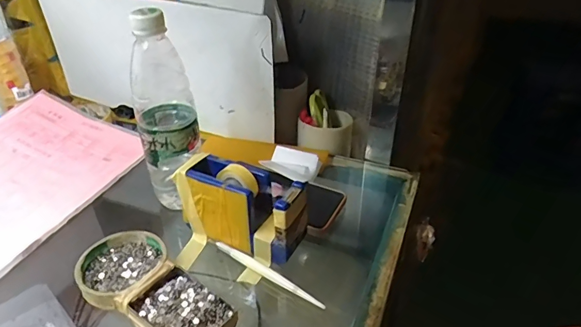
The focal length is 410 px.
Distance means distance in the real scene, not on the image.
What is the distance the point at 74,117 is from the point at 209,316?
0.447 meters

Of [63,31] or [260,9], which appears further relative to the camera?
[63,31]

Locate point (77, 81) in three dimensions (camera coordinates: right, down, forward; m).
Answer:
(-0.381, -0.146, 0.741)

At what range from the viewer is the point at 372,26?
1.854 feet

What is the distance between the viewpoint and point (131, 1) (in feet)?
1.986

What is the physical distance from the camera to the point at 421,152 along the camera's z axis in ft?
3.646

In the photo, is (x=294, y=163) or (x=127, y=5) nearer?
(x=294, y=163)

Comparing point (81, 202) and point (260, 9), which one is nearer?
point (81, 202)

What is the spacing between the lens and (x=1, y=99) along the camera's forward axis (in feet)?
2.108

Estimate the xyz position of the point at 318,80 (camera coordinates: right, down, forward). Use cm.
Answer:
(4.7, -13.9, 68.9)

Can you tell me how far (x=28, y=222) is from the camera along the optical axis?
486mm

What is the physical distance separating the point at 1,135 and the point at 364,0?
21.55 inches

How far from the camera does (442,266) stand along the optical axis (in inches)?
63.10

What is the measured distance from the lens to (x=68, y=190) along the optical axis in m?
0.537

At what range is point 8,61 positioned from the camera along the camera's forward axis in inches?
24.44

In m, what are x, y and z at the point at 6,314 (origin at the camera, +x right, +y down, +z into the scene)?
(-0.263, 0.140, 0.384)

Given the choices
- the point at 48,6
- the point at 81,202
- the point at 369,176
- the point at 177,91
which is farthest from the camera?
the point at 48,6

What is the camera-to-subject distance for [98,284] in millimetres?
399

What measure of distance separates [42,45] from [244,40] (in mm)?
407

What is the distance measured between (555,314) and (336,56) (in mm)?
1482

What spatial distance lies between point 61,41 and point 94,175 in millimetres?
289

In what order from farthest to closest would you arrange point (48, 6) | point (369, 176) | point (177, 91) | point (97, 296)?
point (48, 6)
point (369, 176)
point (177, 91)
point (97, 296)

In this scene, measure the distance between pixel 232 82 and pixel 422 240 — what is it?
33.7cm
